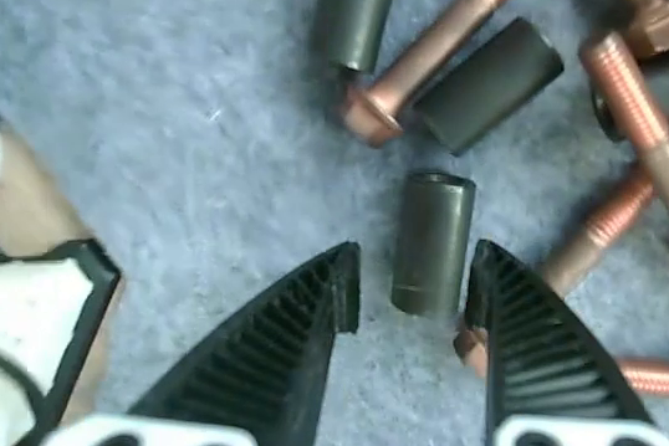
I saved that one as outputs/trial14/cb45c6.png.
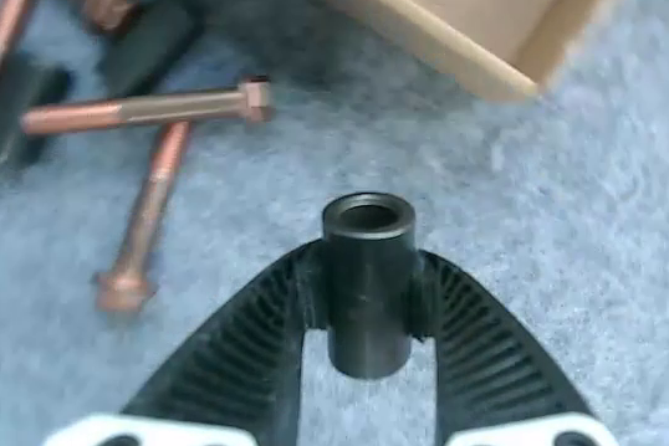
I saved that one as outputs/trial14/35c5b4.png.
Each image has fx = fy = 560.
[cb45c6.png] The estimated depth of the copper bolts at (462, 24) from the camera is 0.136 metres.
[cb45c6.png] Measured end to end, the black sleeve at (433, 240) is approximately 0.036 metres.
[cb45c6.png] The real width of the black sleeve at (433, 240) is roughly 0.018 metres.
